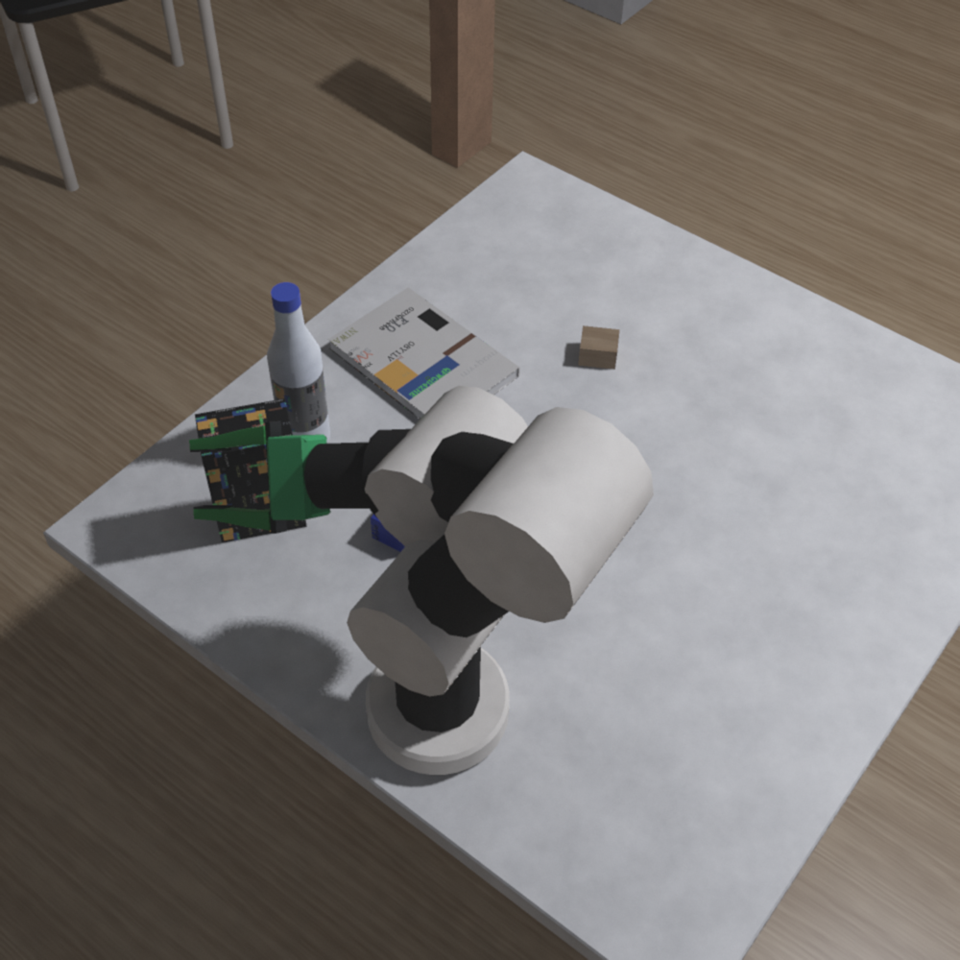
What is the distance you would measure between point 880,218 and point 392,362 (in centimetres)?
179.3

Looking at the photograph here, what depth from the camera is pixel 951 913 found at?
1.959 metres

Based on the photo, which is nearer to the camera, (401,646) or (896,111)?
(401,646)

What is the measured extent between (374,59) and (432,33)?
55.4cm

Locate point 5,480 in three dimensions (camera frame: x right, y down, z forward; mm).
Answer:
(-906, 1, 2464)

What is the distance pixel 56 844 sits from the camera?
2.009m

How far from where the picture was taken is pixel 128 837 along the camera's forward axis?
6.619ft

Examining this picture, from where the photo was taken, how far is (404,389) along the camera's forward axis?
1570 mm

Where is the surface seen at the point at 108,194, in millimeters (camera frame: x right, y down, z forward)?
(-865, -664, 3005)

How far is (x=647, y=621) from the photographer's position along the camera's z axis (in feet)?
4.541

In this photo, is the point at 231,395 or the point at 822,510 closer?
the point at 822,510

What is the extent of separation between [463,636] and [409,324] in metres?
0.630

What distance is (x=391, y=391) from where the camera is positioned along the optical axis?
1579 millimetres

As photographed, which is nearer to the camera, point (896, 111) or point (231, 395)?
point (231, 395)

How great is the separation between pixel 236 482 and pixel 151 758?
0.905 m

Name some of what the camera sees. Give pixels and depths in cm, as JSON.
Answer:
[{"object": "bottle", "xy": [297, 365], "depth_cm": 141.3}]

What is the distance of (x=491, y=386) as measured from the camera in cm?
157.5

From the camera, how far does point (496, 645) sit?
53.64 inches
